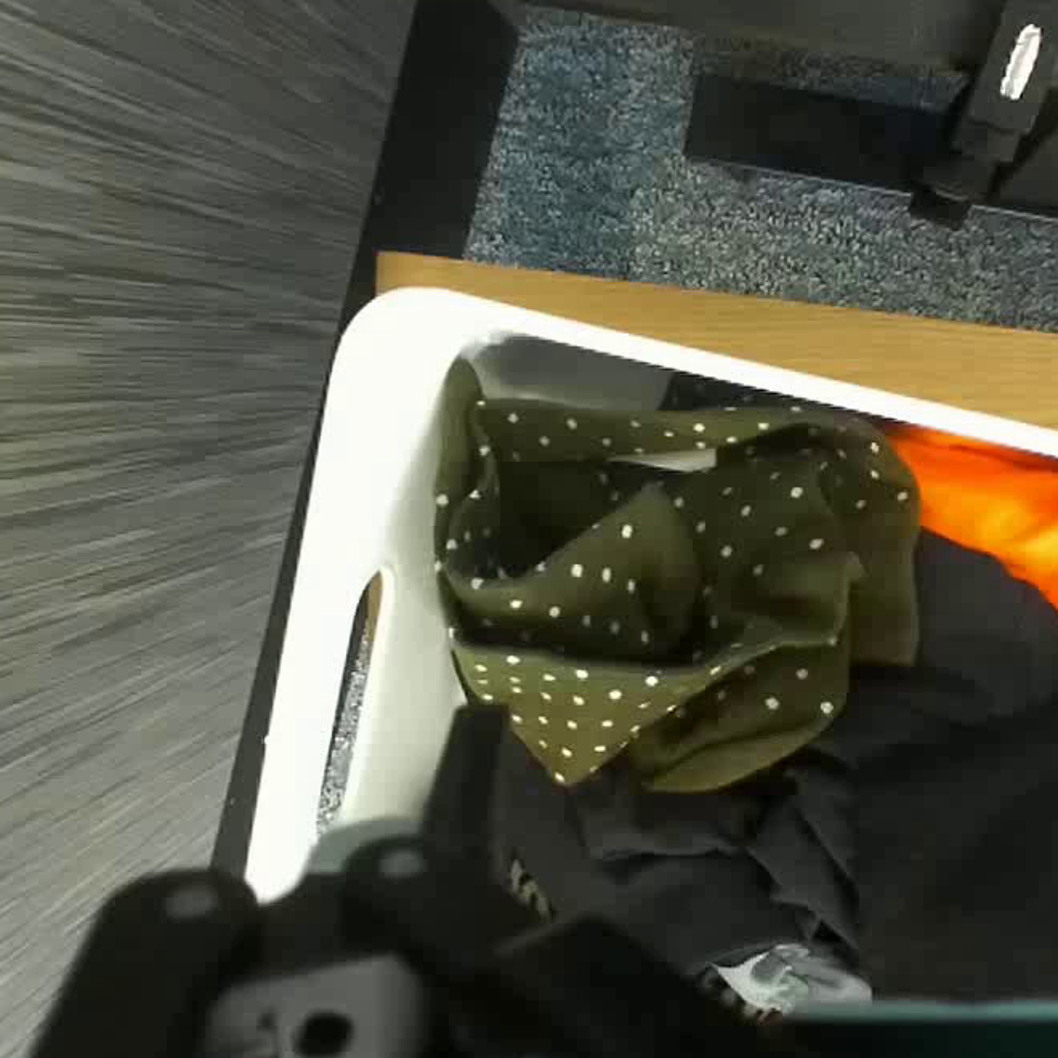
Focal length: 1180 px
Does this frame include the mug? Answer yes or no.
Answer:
No
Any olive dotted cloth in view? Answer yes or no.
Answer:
Yes
